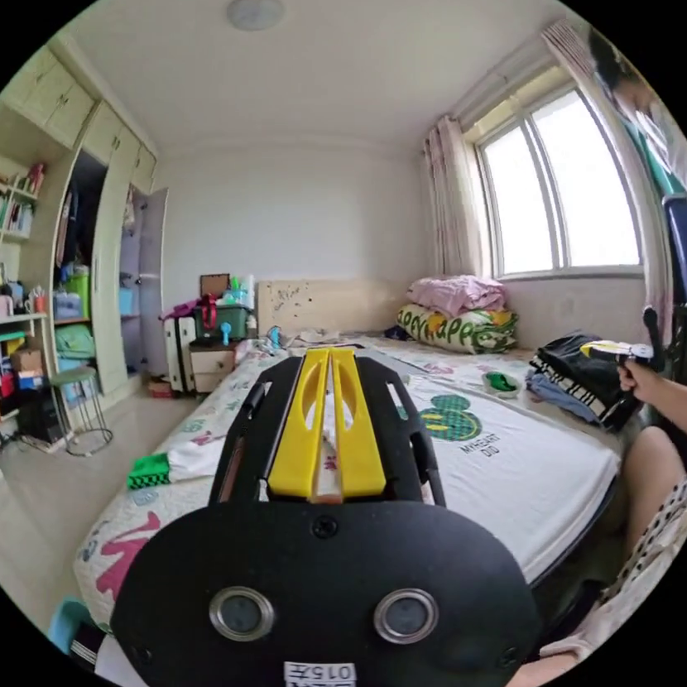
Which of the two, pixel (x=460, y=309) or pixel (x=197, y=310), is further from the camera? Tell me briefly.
Pixel (x=197, y=310).
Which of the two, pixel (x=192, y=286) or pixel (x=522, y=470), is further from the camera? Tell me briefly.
Pixel (x=192, y=286).
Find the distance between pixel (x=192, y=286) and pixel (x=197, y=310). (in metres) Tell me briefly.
My estimate is 0.55 m.
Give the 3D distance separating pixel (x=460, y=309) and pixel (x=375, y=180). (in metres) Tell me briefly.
Roughly 2.58 m in a straight line.
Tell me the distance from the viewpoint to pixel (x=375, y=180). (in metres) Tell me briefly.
Its depth is about 3.24 m.
